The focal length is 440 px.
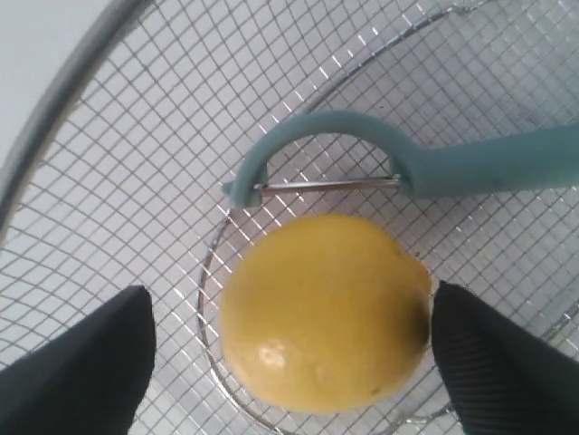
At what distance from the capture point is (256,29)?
0.159 meters

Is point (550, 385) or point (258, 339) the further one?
point (258, 339)

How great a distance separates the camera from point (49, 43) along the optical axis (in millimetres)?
183

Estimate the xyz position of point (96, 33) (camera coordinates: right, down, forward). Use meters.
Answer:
(-0.049, -0.042, 0.115)

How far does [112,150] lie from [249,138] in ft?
0.173

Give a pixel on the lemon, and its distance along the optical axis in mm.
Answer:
(321, 313), 110 mm

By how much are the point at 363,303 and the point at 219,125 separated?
0.297 feet

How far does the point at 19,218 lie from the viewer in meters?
0.178

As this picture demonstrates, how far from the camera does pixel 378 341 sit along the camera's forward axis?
10.9 centimetres

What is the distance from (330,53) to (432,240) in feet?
0.272

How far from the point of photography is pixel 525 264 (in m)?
0.177

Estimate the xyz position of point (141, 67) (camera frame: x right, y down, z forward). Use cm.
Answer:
(-5.5, -4.9, 16.8)

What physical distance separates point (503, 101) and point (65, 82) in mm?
157

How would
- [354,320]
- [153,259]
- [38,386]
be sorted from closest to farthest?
[38,386], [354,320], [153,259]

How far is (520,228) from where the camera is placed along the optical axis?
0.177m

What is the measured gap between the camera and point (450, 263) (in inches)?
6.94

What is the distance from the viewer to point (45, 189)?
0.172 m

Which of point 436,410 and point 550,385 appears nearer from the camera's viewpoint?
point 550,385
